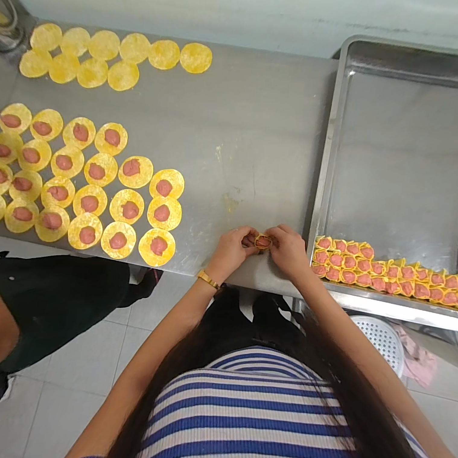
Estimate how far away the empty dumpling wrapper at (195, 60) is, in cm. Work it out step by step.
Edge pixels: (179, 58), (212, 58)
Physical span ≈ 8.6 cm
Span in the image = 212 - 179 = 33 px
Focal length ≈ 220 px
Depth = focal length * physical span / span in the image = 220 * 8.6 / 33 = 57.3 cm
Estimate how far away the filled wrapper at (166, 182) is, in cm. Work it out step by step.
Edge pixels: (149, 184), (184, 184)
Physical span ≈ 8.5 cm
Span in the image = 184 - 149 = 35 px
Depth = focal length * physical span / span in the image = 220 * 8.5 / 35 = 53.4 cm
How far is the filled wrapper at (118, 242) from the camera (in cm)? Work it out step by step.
Edge pixels: (118, 221), (118, 259)
Physical span ≈ 9.1 cm
Span in the image = 259 - 221 = 38 px
Depth = focal length * physical span / span in the image = 220 * 9.1 / 38 = 52.7 cm
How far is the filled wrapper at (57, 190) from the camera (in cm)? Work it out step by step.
Edge pixels: (40, 193), (75, 193)
Physical span ≈ 8.4 cm
Span in the image = 75 - 40 = 35 px
Depth = focal length * physical span / span in the image = 220 * 8.4 / 35 = 52.8 cm
